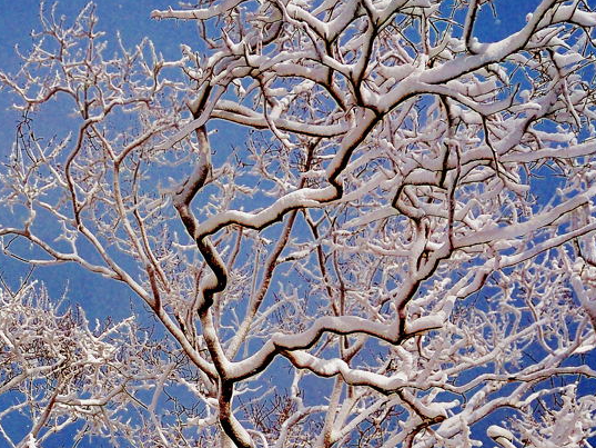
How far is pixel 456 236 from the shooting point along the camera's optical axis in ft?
22.2

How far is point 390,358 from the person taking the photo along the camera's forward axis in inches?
333

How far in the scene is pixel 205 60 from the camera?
5666 mm

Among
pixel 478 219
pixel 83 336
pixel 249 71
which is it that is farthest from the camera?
pixel 83 336

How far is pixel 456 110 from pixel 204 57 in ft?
7.07

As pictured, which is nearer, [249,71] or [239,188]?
[249,71]

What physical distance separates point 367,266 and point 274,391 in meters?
2.22

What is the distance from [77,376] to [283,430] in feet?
9.23

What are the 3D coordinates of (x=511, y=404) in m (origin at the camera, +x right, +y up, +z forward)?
(1.75, -1.50, 6.29)

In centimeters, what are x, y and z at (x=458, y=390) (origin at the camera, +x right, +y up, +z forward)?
(122, -129, 578)

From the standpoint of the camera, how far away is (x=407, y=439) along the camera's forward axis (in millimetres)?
5985

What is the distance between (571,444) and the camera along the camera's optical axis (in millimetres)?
5529

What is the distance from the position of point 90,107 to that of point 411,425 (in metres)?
3.98

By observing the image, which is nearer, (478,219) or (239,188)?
(478,219)

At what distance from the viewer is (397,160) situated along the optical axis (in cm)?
541

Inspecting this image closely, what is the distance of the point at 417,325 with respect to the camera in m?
5.65

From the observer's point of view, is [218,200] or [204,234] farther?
[218,200]

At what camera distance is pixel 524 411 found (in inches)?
272

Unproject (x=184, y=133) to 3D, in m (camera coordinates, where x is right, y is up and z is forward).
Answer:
(-0.82, 0.65, 5.21)

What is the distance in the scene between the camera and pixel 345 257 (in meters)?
9.50

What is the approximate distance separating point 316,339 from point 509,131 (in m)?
2.10

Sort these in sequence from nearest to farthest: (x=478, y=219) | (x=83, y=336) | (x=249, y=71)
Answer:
(x=249, y=71), (x=478, y=219), (x=83, y=336)

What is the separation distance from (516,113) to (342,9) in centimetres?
212
